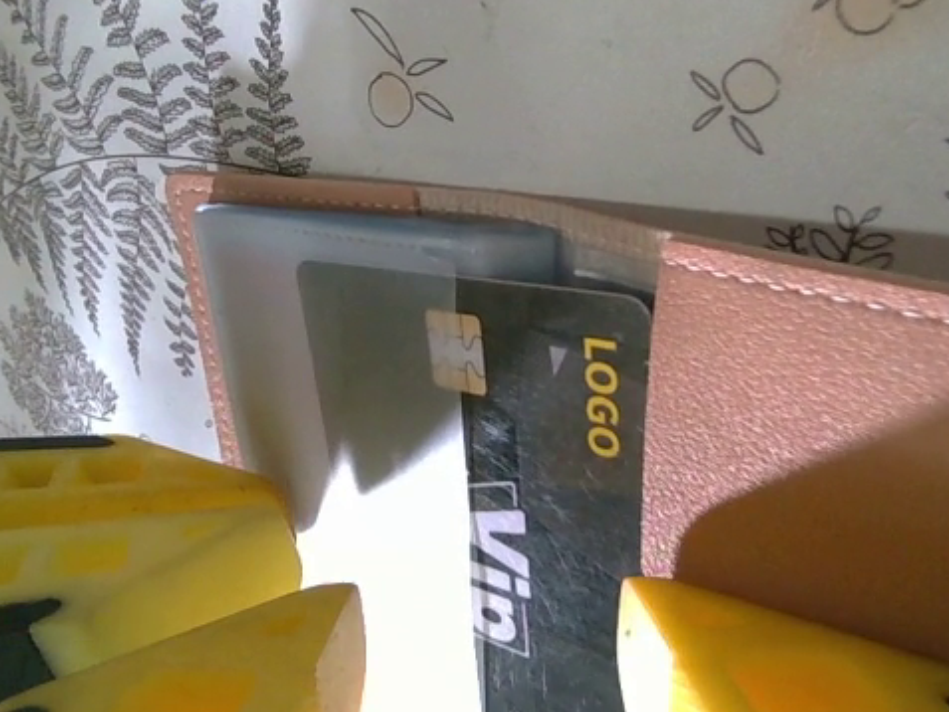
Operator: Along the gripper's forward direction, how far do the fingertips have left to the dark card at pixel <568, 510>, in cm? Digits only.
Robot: 0.8
